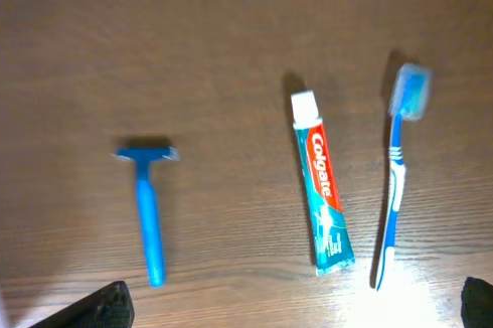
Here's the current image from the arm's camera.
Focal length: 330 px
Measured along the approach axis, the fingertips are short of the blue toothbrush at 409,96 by 0.17 m.
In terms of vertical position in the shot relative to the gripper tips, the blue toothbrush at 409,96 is further up.
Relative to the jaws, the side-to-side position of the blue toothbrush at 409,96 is 0.09 m right.
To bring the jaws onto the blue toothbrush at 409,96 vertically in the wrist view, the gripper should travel 0.03 m up.
